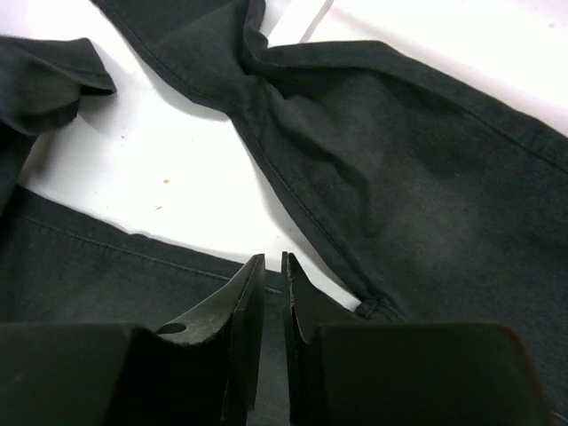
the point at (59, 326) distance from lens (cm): 3.4
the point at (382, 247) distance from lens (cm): 27.8
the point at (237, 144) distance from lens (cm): 33.5
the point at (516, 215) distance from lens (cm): 26.5
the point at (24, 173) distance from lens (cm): 34.8
